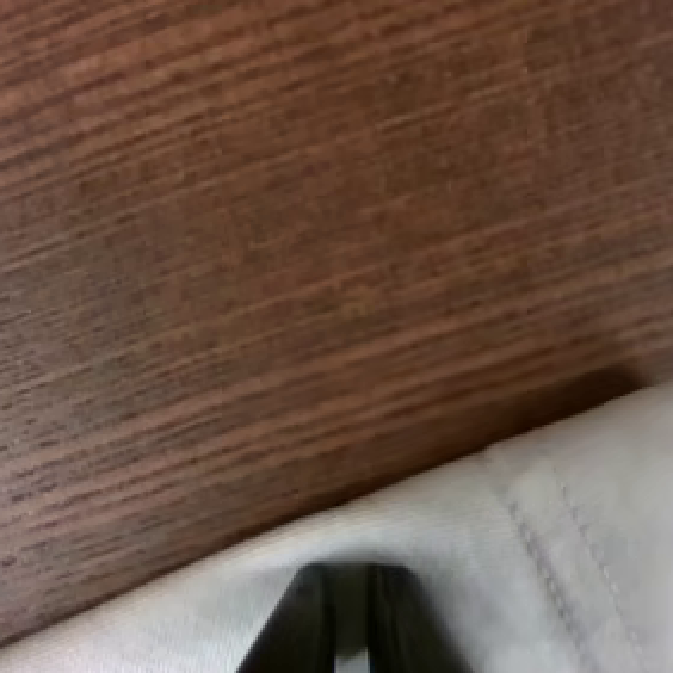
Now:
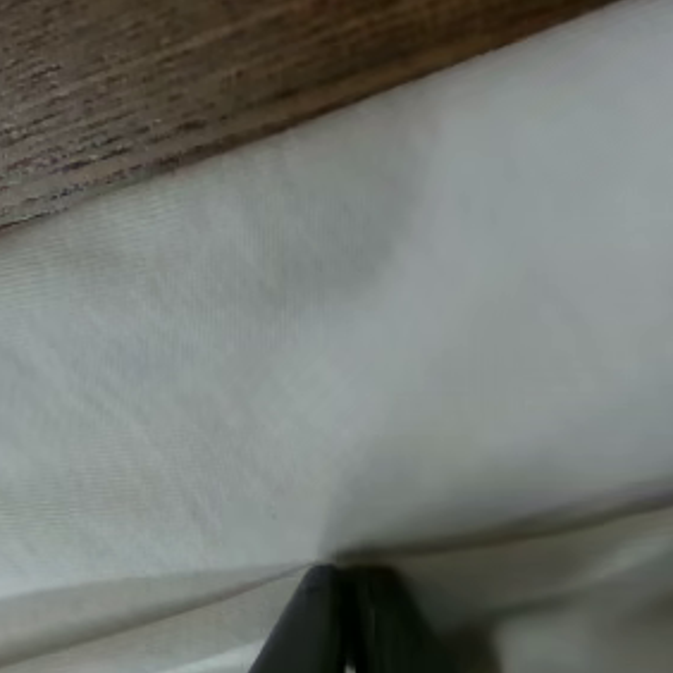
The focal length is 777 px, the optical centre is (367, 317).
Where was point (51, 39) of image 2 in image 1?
out of view
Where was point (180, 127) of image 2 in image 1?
[34, 444]
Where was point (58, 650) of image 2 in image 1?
out of view
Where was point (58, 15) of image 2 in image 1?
out of view
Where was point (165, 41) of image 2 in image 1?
[23, 376]
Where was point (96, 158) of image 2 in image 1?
out of view
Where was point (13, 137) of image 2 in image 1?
out of view
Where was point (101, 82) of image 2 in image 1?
out of view
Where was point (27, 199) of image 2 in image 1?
out of view
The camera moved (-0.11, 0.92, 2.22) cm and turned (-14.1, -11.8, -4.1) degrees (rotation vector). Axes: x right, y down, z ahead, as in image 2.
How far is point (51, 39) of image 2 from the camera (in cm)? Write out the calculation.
Match in image 1: out of view, so can't triangulate
Depth by eye: about 8.5 cm
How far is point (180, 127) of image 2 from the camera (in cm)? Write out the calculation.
Match in image 1: (34, 444)
Lens distortion: small
With the camera's turn undone = (34, 444) rotated by (14.1, 11.8, 4.1) degrees = (211, 232)
Shift in y = 232 - 127 = 105 px
Pixels from centre = 232 - 317 = -85 px
Depth = (focal length * move down - pixels from centre * move ahead) / shift = (777 * 0.92 - (-85) * 2.22) / 105 = (714.84 - (-188.7)) / 105 = 903.54 / 105 = 8.6 cm
